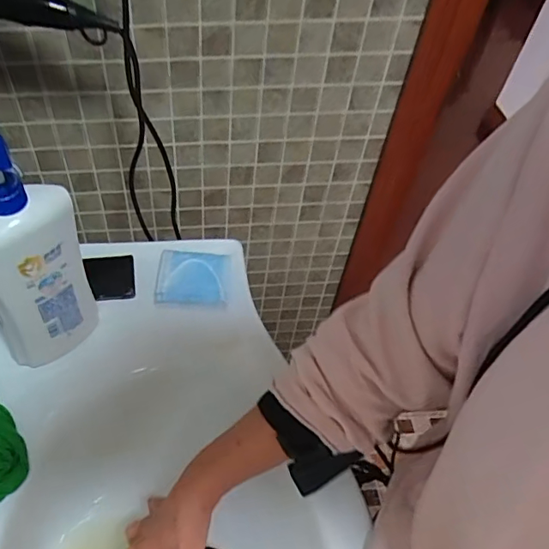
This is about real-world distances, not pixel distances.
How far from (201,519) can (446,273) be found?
0.298m

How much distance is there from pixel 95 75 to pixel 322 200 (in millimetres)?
413

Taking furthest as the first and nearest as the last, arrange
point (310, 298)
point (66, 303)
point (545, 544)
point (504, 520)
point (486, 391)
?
point (310, 298) → point (66, 303) → point (486, 391) → point (504, 520) → point (545, 544)

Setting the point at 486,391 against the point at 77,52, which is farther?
the point at 77,52

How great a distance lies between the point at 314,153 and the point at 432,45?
0.209 m

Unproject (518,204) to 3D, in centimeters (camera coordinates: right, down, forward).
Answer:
(12.3, -3.4, 28.9)

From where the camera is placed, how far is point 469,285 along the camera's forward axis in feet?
1.091

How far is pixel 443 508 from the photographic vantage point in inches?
13.99

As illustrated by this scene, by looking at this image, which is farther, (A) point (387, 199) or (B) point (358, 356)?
(A) point (387, 199)

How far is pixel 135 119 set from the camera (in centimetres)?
74.2

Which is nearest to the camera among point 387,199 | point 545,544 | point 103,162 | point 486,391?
point 545,544

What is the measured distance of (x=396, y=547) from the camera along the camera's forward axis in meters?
0.453

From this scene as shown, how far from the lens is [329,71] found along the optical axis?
2.449 feet

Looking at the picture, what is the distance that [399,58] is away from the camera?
759 mm

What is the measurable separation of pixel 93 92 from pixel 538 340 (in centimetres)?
63.3

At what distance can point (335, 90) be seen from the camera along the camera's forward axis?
2.520ft

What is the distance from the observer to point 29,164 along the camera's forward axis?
0.761 meters

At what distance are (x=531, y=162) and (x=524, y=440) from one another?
0.469 feet

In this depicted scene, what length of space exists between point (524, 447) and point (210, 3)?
23.26 inches

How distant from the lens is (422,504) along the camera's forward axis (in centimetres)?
38.5

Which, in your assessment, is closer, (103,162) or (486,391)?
(486,391)

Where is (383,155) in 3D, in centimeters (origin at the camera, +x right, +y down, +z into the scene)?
(16.4, -18.0, 85.6)

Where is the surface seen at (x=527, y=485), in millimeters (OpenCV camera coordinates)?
(132, 113, 282)
